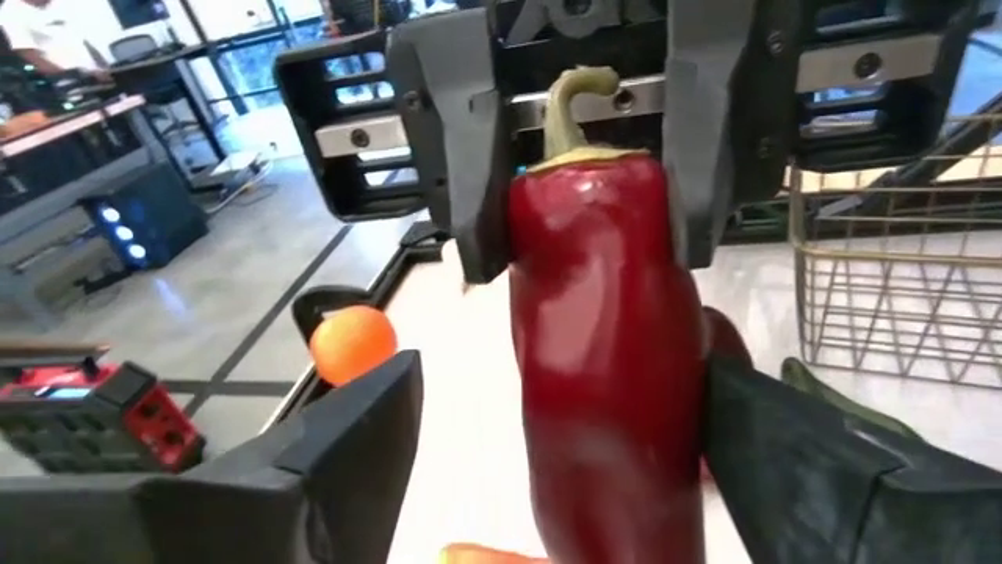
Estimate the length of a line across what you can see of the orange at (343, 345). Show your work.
Physical size ≈ 7.2 cm
Edges: (315, 361), (388, 322)
Apparent size = sqrt((388 - 315)^2 + (361 - 322)^2) = 83 px
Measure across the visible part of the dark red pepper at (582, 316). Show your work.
Physical size ≈ 3.6 cm
Edges: (512, 318), (702, 315)
Apparent size = sqrt((702 - 512)^2 + (318 - 315)^2) = 190 px
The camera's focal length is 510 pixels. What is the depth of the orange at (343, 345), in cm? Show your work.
Depth = focal length * physical size / apparent size = 510 * 7.2 / 83 = 44.2 cm
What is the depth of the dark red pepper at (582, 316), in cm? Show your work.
Depth = focal length * physical size / apparent size = 510 * 3.6 / 190 = 9.7 cm
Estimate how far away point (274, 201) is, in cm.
337.1
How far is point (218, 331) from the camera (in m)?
2.198
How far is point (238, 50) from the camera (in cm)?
418.8
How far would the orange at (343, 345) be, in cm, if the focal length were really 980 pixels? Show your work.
Depth = focal length * physical size / apparent size = 980 * 7.2 / 83 = 85.0 cm
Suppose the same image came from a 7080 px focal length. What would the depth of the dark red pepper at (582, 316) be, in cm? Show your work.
Depth = focal length * physical size / apparent size = 7080 * 3.6 / 190 = 134.1 cm
